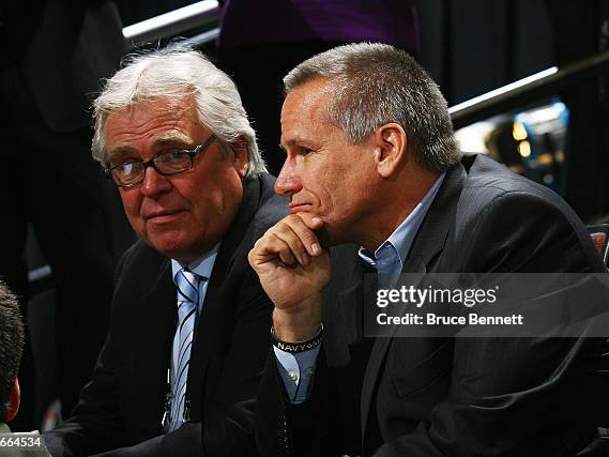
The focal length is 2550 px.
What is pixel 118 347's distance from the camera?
526 cm

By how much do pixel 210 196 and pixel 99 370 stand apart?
537 millimetres

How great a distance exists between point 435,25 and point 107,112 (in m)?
3.62

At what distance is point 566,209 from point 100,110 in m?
1.45

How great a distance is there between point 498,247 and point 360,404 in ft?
1.78

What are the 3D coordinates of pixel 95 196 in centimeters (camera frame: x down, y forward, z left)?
(-8, 620, 51)

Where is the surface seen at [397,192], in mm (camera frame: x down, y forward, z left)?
(-61, 4254, -155)

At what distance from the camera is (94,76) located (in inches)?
244

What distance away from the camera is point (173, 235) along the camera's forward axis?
502cm

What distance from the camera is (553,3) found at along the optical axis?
7875 mm

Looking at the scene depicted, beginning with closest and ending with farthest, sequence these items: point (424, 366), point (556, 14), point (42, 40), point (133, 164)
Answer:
point (424, 366) < point (133, 164) < point (42, 40) < point (556, 14)

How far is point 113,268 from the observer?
248 inches

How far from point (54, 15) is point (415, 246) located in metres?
2.13

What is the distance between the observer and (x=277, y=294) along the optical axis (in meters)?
4.34

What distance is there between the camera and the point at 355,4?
6203 millimetres

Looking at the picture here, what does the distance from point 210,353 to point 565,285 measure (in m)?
1.14

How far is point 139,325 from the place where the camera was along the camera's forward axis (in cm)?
520

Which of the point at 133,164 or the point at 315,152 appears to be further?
the point at 133,164

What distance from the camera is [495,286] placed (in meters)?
3.93

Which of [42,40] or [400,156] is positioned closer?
[400,156]

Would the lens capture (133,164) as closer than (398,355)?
No

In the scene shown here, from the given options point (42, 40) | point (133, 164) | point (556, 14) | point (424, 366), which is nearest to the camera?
point (424, 366)

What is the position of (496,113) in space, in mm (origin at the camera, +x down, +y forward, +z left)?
(-325, 7250, -544)
